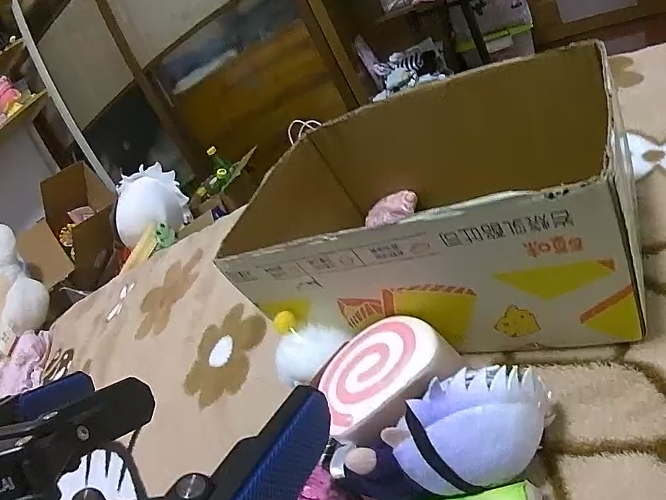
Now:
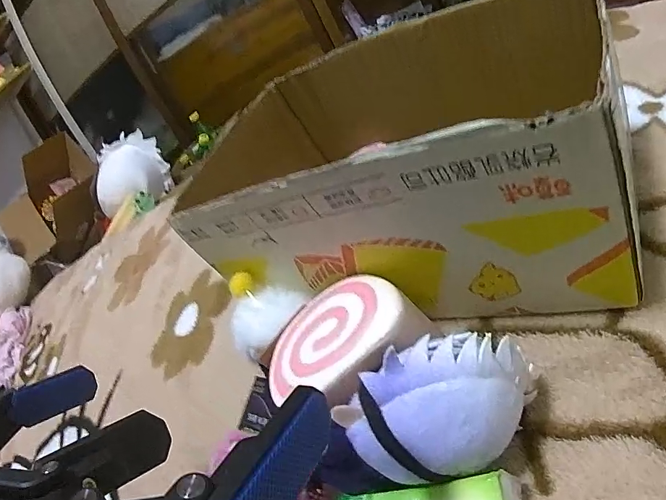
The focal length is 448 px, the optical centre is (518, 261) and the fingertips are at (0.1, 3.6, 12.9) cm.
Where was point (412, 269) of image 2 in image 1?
[445, 311]
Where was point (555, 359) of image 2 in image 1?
[570, 387]
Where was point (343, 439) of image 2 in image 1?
[390, 457]
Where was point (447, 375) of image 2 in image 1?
[482, 401]
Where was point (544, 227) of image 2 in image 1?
[560, 276]
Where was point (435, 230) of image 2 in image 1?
[467, 278]
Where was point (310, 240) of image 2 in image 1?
[354, 284]
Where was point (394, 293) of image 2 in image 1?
[430, 332]
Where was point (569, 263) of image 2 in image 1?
[581, 304]
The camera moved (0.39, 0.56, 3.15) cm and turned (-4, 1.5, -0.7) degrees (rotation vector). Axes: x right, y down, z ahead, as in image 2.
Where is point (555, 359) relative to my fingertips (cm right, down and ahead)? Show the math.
Match in image 1: (570, 387)
Lens distortion: small
Without the rotation = (570, 387) rotated by (4, -1.5, 0.7) degrees = (556, 354)
Disparity in y = 354 − 359 = -5 px, too small to triangulate
Depth ≈ 20.2 cm
Right of the camera = (x − centre x) × depth / focal length = (555 − 518) × 20.2 / 448 = 1.7 cm
Down from the camera = (y − centre y) × depth / focal length = (359 − 261) × 20.2 / 448 = 4.4 cm
From the fingertips = (right, down, depth) − fingertips = (1.7, 4.4, 20.2) − (0.1, 3.6, 12.9) = (1.6, 0.8, 7.3) cm
Between the fingers? no
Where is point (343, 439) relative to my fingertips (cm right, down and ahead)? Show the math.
Match in image 1: (390, 457)
Lens distortion: too large to triangulate
Depth ≈ 14.8 cm
Right of the camera ≈ -6.5 cm
Down from the camera ≈ 6.6 cm
From the fingertips = (right, down, depth) − fingertips = (-6.5, 6.6, 14.8) − (0.1, 3.6, 12.9) = (-6.6, 3.0, 1.9) cm
Between the fingers? no
